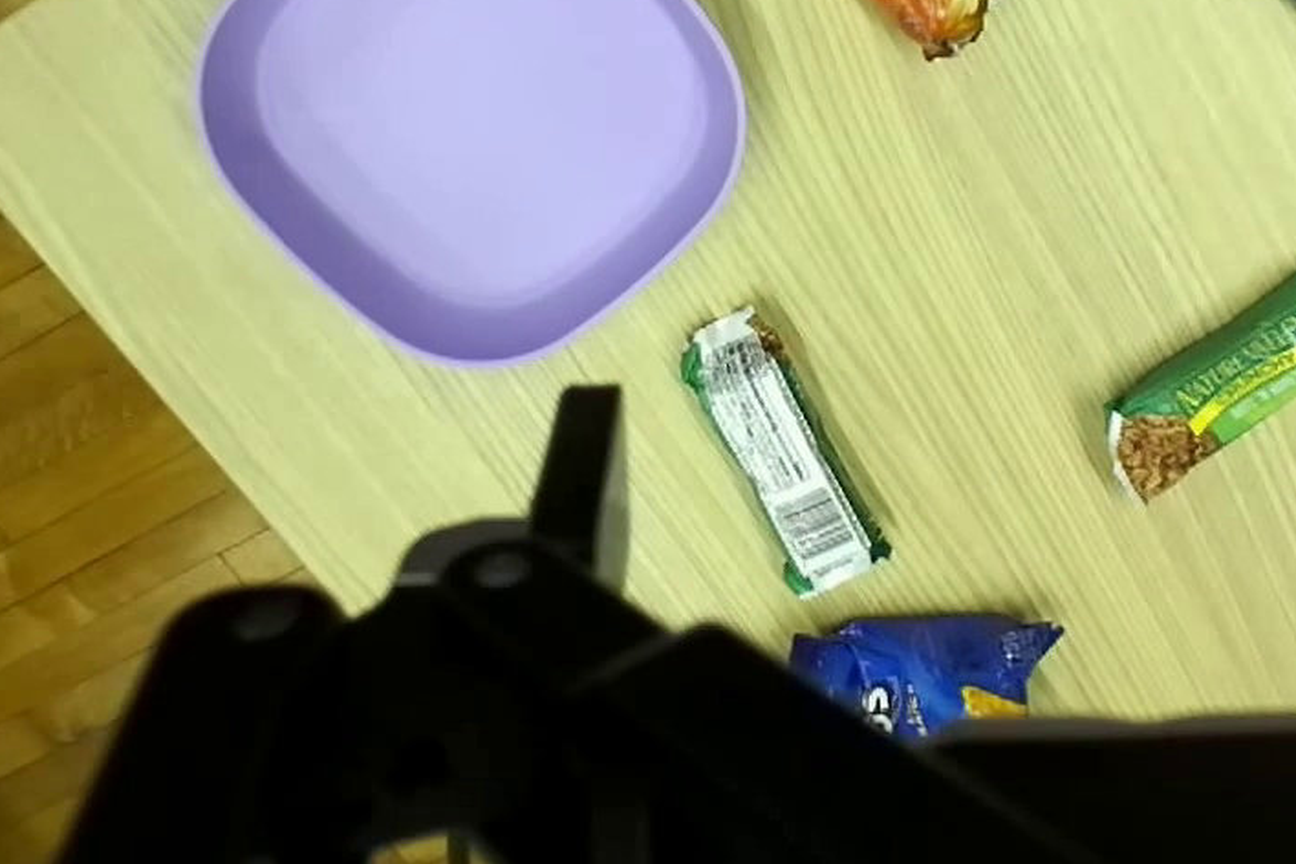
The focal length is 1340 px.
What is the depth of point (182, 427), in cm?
137.3
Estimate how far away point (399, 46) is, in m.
0.518
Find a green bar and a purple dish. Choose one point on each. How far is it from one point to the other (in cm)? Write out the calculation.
Green bar: pixel (1252, 378), depth ≈ 55.4 cm
Purple dish: pixel (495, 92), depth ≈ 52.5 cm
Offset in the image plane ≈ 32.9 cm
Depth offset = 55.4 - 52.5 = 2.9 cm
Total distance = √(offset in the image plane² + depth offset²) = √(32.9² + 2.9²) = 33.0 cm
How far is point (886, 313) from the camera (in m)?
0.567
